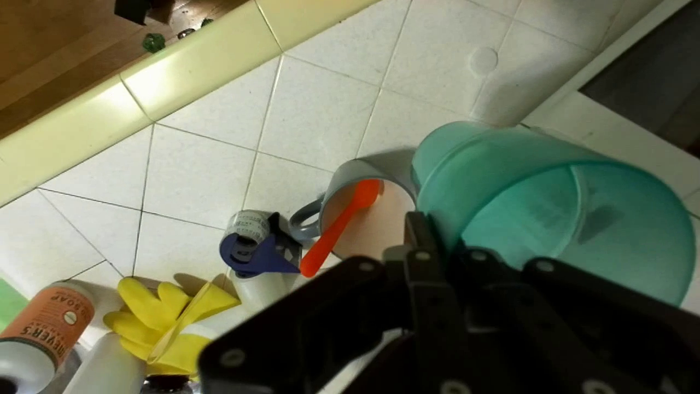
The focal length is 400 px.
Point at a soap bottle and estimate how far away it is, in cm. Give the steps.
Position in the image: (52, 323)
Edge pixels: (20, 312), (67, 355)
Size in the image = √((67 − 20)² + (355 − 312)²) = 64 px
Physical size ≈ 6.8 cm
Distance from the camera = focal length × physical size / size in the image = 400 × 6.8 / 64 = 42.5 cm
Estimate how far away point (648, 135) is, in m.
0.29
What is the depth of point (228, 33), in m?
0.39
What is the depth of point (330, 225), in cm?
39.3
